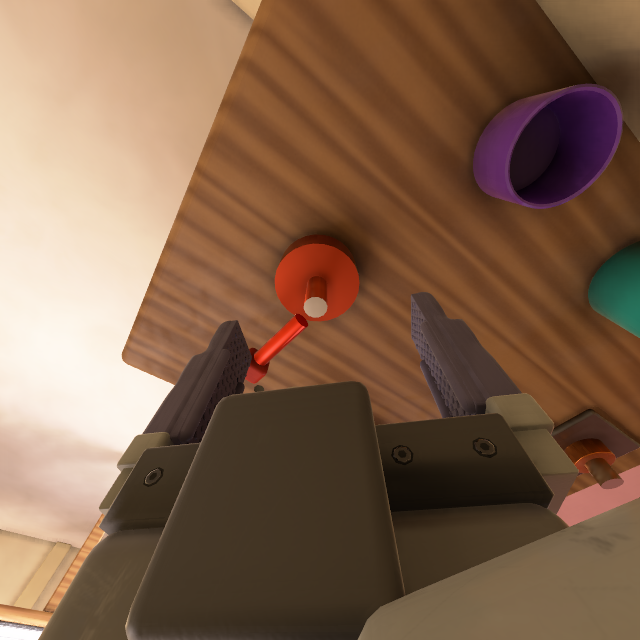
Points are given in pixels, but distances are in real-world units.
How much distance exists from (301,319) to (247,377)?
62 millimetres

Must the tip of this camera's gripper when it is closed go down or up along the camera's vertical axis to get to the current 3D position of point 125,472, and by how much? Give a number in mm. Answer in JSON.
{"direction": "down", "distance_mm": 41}

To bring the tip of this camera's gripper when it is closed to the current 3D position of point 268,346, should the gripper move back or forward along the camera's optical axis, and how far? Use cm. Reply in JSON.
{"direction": "forward", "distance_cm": 4.2}

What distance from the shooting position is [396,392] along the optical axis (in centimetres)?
31.2

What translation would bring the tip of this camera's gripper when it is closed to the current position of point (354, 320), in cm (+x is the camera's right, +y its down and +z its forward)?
(2.9, -0.4, 10.5)

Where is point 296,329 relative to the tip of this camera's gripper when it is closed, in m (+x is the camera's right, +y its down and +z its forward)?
(-0.019, 0.002, 0.032)

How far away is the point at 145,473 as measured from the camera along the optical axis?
0.07 m

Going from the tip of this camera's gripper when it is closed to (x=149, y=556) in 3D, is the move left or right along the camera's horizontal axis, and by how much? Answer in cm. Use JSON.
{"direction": "left", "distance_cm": 3.6}

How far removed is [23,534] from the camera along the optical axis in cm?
235.5

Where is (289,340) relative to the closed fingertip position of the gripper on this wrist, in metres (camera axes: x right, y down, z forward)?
(-0.025, 0.010, 0.038)

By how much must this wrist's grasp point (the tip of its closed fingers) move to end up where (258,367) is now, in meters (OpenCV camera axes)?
(-0.049, 0.031, 0.047)

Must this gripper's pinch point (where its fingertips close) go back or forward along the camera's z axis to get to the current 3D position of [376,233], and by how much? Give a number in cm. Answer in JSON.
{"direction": "forward", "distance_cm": 6.2}

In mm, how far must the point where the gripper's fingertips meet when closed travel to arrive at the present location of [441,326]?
64

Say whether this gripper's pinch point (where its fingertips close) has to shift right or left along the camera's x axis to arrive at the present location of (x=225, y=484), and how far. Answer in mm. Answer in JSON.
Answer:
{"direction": "left", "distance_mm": 17}

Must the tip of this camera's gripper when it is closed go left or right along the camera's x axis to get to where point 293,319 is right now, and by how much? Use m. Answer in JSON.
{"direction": "left", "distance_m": 0.021}

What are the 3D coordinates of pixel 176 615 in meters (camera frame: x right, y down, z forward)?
(-0.016, 0.032, 0.030)

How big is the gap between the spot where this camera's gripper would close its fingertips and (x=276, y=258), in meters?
0.10

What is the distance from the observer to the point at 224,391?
127 millimetres
